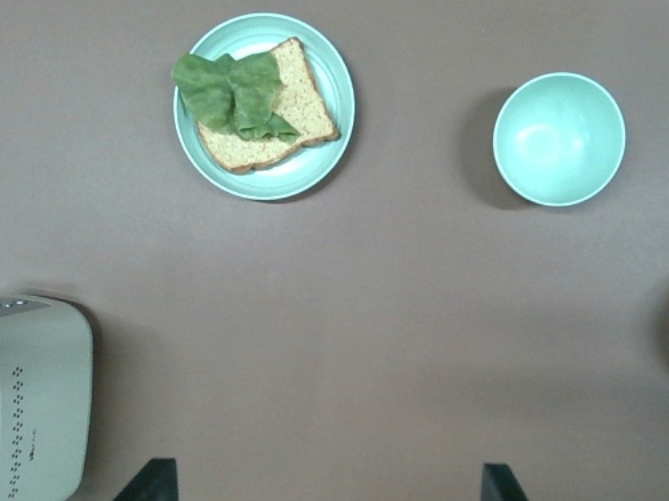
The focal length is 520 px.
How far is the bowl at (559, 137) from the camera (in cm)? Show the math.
True size ≈ 13.7 cm
Edges: (559, 72), (559, 205)
Size in pixels = 205 - 72 = 133 px
Depth = focal length · true size / size in pixels = 520 · 13.7 / 133 = 53.6 cm
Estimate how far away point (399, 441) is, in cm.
61.8
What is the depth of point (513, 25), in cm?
56.8
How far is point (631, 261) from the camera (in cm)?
58.8
